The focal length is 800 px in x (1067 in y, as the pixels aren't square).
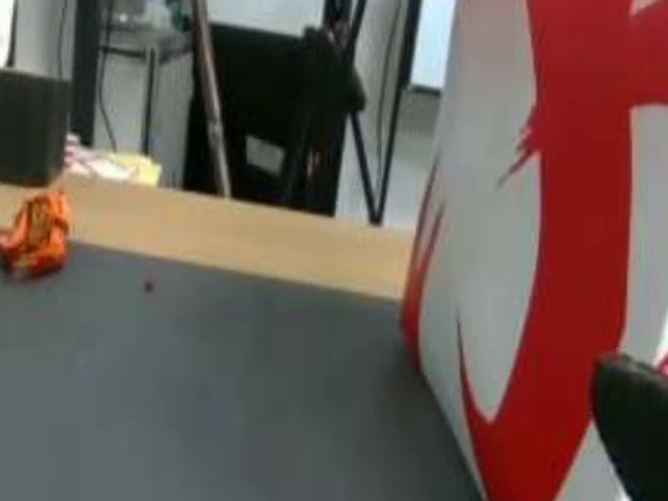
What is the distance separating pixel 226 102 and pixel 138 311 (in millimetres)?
2395

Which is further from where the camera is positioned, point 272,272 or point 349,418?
point 272,272

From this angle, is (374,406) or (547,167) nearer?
(547,167)

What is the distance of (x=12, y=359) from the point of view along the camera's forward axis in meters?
0.369

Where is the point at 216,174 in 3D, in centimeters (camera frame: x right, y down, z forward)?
(-41.1, -19.4, 272.3)

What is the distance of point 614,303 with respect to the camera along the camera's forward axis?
24.1 cm

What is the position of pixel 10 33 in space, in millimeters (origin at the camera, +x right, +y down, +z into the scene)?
(-306, -155, 722)

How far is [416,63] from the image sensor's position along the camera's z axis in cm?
261.9

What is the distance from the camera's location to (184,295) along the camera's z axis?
50.9 centimetres

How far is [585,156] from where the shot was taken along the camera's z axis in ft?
0.868

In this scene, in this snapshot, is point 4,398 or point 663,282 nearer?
point 663,282

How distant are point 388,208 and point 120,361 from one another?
2499mm

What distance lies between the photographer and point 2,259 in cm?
48.3

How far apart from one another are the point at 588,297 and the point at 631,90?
0.046 metres

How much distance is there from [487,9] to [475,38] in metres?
0.014

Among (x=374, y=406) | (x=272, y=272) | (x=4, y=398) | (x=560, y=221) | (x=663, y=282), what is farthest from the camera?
(x=272, y=272)

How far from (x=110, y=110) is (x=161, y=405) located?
1476mm

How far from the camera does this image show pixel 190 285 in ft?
1.747

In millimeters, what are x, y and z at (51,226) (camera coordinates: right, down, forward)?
(-195, -13, 526)

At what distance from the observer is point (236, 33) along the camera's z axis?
2781mm

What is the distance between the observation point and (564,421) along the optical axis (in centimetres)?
26.1

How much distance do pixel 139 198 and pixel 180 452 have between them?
443 millimetres

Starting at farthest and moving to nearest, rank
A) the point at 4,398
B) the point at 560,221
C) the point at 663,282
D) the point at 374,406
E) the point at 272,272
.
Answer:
the point at 272,272 → the point at 374,406 → the point at 4,398 → the point at 560,221 → the point at 663,282
